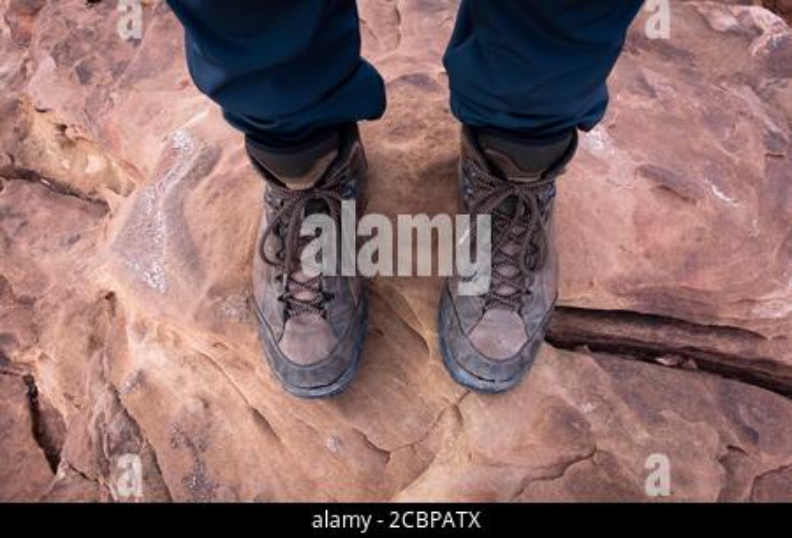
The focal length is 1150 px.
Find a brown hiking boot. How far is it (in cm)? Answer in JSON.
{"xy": [284, 287], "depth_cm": 113.2}
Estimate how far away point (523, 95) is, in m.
0.959
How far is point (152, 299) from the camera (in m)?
1.209
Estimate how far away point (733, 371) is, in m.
1.240
